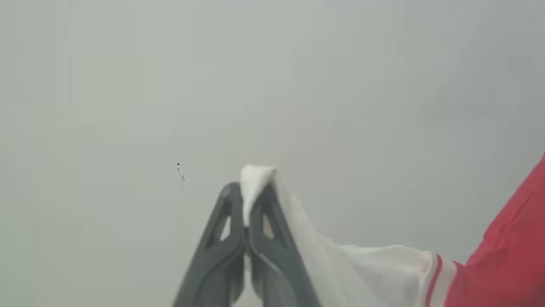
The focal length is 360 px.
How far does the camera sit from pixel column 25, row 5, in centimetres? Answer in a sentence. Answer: Seen from the camera, pixel column 25, row 5 lies at a depth of 62.1 centimetres.
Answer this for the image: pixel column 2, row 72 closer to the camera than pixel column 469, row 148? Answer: Yes.
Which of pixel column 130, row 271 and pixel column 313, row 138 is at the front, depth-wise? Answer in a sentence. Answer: Measured from the camera, the closer of pixel column 130, row 271 and pixel column 313, row 138 is pixel column 130, row 271.
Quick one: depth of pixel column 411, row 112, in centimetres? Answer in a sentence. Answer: Pixel column 411, row 112 lies at roughly 85.8 centimetres from the camera.
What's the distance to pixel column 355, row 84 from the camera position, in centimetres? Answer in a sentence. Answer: By my estimate, pixel column 355, row 84 is 82.6 centimetres from the camera.
